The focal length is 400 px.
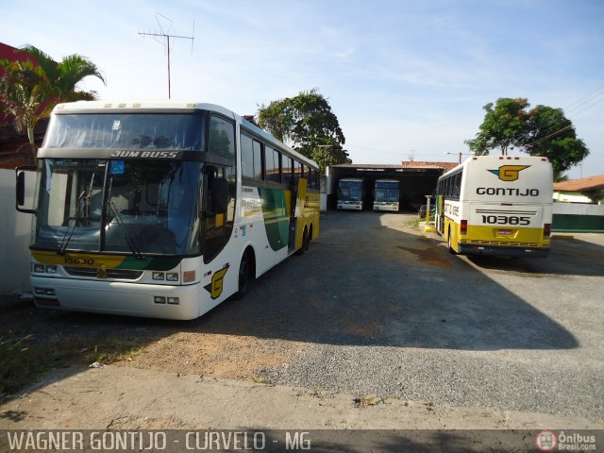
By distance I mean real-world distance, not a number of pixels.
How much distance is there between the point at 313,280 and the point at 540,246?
231 inches

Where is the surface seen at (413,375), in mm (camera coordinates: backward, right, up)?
(-4312, 1206, -1603)

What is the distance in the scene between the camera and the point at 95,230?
5.13 meters

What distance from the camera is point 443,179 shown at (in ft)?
54.7

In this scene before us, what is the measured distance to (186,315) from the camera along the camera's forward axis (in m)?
5.14

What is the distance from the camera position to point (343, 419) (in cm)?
341

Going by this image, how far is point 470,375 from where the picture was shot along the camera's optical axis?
14.2 feet

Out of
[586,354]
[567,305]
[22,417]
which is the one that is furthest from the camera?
[567,305]

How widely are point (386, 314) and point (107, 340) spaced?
4046 millimetres

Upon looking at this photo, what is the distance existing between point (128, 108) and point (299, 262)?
6.53 metres

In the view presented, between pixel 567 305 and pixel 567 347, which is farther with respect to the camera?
pixel 567 305

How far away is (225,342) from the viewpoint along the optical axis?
16.9 ft

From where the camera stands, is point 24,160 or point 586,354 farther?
point 24,160

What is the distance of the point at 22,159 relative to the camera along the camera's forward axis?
1134 cm

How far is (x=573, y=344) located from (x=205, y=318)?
511 centimetres

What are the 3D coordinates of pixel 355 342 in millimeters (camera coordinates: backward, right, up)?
(-5207, 694, -1505)

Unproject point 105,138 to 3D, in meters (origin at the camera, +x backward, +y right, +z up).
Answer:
(-5.30, -2.61, 1.17)

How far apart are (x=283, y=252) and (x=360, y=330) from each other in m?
4.35

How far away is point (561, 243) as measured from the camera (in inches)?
668

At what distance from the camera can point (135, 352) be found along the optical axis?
4.66 metres

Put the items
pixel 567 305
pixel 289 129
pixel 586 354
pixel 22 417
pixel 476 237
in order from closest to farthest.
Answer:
pixel 22 417
pixel 586 354
pixel 567 305
pixel 476 237
pixel 289 129

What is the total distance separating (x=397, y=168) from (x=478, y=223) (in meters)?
24.9

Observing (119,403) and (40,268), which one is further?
(40,268)
